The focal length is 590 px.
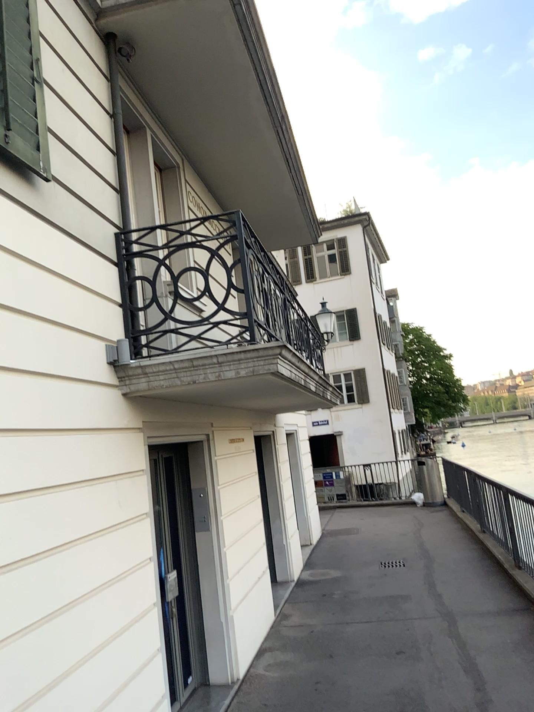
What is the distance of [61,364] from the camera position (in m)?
3.02

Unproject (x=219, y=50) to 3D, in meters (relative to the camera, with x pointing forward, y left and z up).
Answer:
(4.52, 0.37, 2.31)

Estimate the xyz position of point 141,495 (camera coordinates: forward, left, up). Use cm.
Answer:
(376, 80, -89)

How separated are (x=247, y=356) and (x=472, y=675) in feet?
10.9

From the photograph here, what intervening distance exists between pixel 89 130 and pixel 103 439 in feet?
6.37

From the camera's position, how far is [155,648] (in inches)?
146

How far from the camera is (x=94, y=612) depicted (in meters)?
2.98

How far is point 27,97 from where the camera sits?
9.12 feet

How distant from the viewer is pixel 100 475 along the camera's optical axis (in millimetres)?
3246

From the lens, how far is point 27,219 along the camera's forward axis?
9.49 feet

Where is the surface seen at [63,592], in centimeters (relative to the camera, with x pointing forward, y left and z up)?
(273, 94, -110)

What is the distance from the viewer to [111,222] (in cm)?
398

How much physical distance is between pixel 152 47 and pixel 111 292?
6.83 ft

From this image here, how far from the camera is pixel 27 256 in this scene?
285cm

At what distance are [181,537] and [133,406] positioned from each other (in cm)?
158

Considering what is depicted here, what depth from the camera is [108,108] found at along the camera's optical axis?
13.6 ft
